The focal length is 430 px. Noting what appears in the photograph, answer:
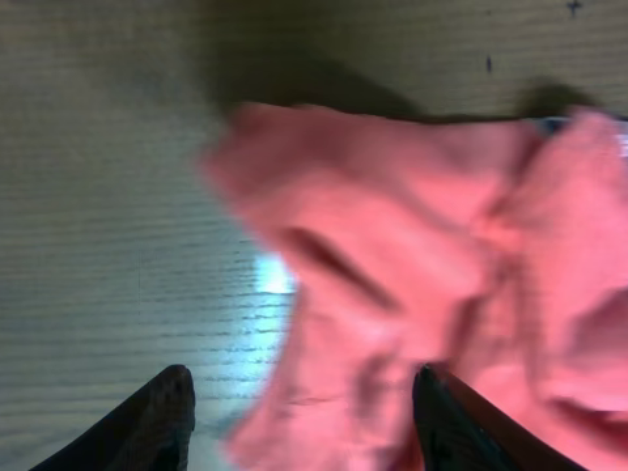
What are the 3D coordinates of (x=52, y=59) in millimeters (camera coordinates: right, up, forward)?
(-99, 66, 157)

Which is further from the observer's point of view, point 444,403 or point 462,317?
point 462,317

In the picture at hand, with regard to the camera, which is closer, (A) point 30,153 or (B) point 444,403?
(B) point 444,403

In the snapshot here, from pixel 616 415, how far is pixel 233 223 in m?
0.188

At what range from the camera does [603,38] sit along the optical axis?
0.557ft

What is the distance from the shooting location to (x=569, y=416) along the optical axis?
185 mm

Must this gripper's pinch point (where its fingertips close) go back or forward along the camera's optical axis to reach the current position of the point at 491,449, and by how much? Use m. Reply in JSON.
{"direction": "back", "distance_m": 0.035}

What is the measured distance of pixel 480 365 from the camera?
0.593ft

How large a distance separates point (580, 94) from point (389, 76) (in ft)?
0.263

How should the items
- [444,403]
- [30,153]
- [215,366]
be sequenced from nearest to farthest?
[444,403]
[30,153]
[215,366]

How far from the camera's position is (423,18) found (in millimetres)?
163

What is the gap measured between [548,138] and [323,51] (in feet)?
0.316

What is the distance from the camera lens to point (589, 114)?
17.3cm

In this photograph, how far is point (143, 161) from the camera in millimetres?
169

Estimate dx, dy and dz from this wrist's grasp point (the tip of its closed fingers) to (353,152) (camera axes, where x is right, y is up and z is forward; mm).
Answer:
(18, 66, 68)

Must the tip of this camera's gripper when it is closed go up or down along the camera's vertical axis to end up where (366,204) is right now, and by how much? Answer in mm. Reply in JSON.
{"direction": "up", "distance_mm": 46}

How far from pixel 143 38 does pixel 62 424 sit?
7.00 inches

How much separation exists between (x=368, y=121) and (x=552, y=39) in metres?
0.080

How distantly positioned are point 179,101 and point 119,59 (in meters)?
0.026

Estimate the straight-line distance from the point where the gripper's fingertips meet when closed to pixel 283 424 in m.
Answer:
0.107

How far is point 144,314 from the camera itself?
0.611 ft

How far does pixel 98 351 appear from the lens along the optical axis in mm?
189

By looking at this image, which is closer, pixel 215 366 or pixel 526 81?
pixel 526 81

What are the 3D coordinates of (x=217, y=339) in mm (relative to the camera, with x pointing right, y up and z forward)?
(-44, -47, 192)

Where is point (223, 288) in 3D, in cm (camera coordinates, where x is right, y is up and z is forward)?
(-4.0, -2.3, 18.6)

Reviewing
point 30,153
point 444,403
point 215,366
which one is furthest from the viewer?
point 215,366

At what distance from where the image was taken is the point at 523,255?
175mm
